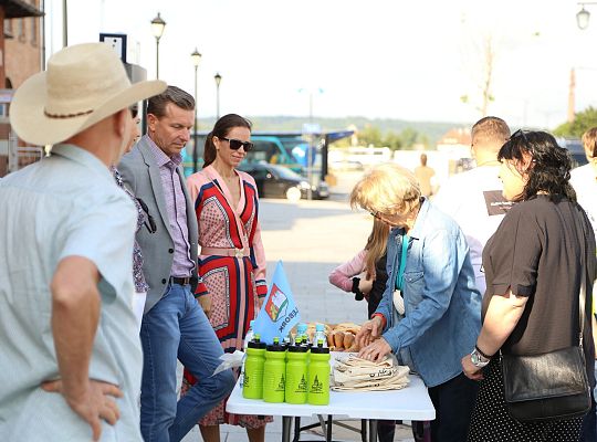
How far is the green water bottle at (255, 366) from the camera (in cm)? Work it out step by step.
Edges: (256, 334), (251, 399)
True size: about 25.5 cm
Apparent size = sqrt((256 - 251)^2 + (399 - 334)^2) = 65 px
Focal length: about 1010 px
Depth = focal length * true size / apparent size = 1010 * 25.5 / 65 = 396.2 cm
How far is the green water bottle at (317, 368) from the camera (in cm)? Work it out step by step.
Edges: (319, 339), (318, 405)
True size: about 25.1 cm
Apparent size = sqrt((319 - 318)^2 + (405 - 339)^2) = 66 px
Depth = focal length * true size / apparent size = 1010 * 25.1 / 66 = 384.1 cm
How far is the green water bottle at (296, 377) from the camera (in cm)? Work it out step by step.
Edges: (298, 343), (295, 404)
True size: about 23.1 cm
Apparent size = sqrt((298 - 295)^2 + (404 - 343)^2) = 61 px
Depth = focal length * true size / apparent size = 1010 * 23.1 / 61 = 382.5 cm
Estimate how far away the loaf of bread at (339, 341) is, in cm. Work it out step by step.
Edges: (339, 331), (337, 349)
True size: about 9.2 cm
Apparent size = sqrt((339 - 337)^2 + (349 - 331)^2) = 18 px
Depth = focal length * true size / apparent size = 1010 * 9.2 / 18 = 516.2 cm
